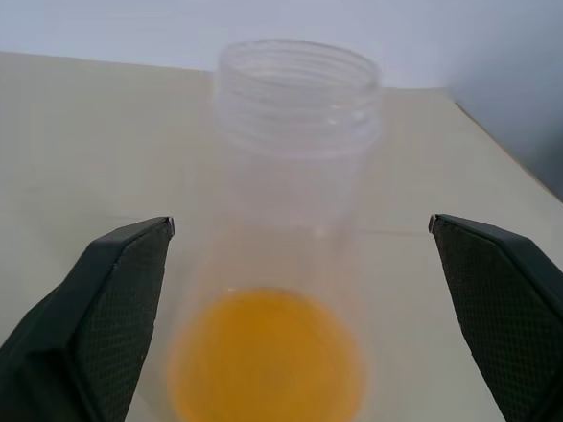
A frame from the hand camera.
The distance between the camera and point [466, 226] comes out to 8.5 cm.
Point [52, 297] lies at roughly 6.3 cm from the camera.
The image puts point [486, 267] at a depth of 7.4 cm.
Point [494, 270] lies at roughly 7.2 cm from the camera.
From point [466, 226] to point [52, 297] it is 8.4 cm.
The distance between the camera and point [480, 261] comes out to 7.7 cm.
